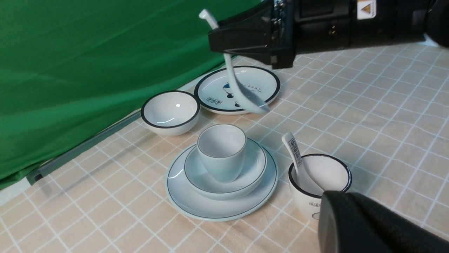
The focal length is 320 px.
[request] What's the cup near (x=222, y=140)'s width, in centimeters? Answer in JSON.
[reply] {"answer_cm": 6.6}
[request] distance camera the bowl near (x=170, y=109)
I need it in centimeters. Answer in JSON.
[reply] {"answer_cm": 64.2}
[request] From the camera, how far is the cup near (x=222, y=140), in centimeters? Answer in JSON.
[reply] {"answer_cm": 49.1}
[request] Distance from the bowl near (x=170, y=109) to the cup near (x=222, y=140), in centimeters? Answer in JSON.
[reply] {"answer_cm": 19.3}
